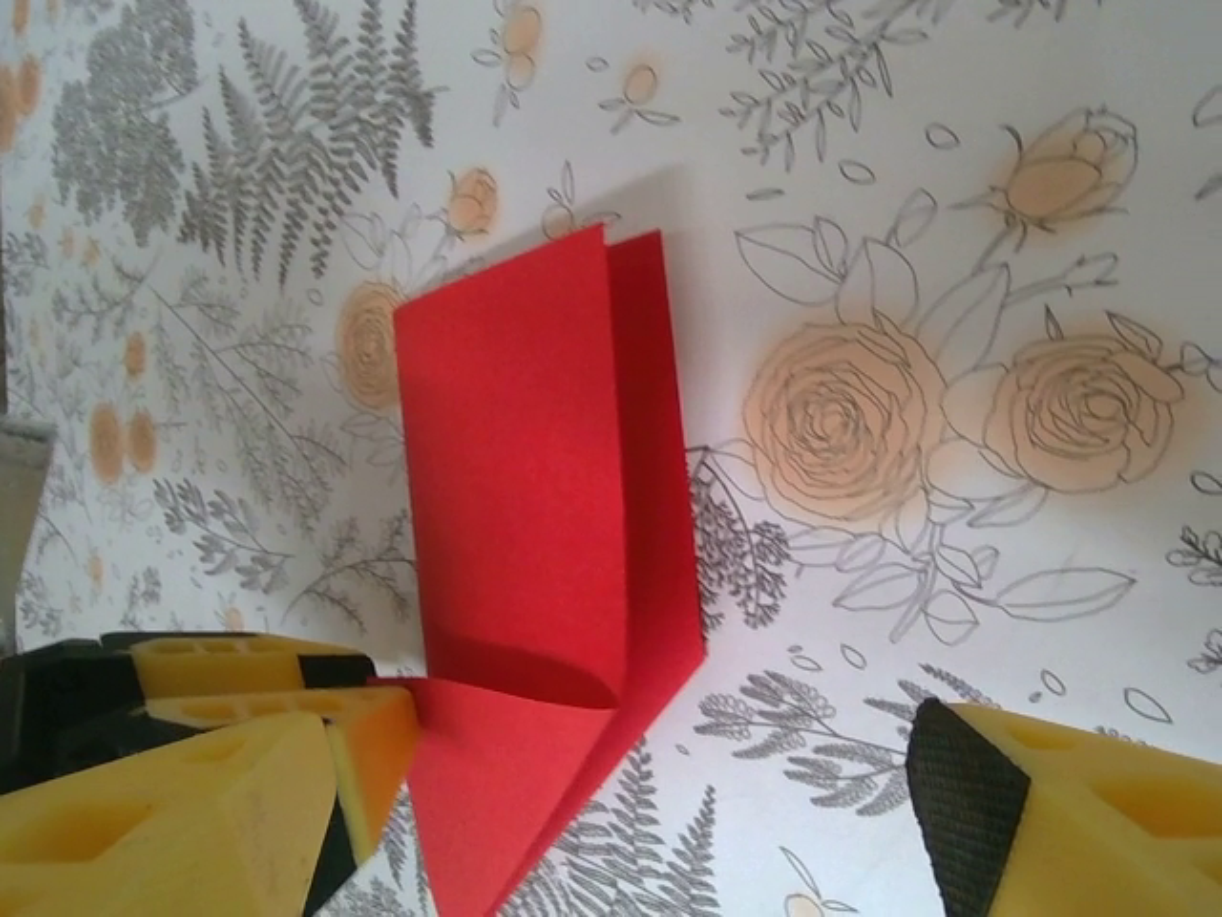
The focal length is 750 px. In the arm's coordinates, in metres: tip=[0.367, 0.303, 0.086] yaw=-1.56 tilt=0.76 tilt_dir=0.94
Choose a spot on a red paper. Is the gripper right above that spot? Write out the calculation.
Red paper: pixel (537, 363)
Where the gripper would land: (834, 628)
Error right in the image ≈ -0.060 m
Error up in the image ≈ 0.057 m
Image right, in the arm's axes = (cos(yaw), sin(yaw)) = (cos(-1.56), sin(-1.56)) = (0.011, -1.000)
Image up, in the arm's axes = (-sin(yaw), cos(yaw)) = (1.000, 0.011)
Move = error right · image right + error up · image up = -0.060 · (0.011, -1.000) + 0.057 · (1.000, 0.011) = (0.056, 0.061) m
New position = tip + move = (0.367, 0.303) + (0.056, 0.061) = (0.423, 0.364) m
Length of the move = √(0.056² + 0.061²) = 0.083 m
Lined up (within 0.02 m)? 0.083 ≥ 0.02, so no
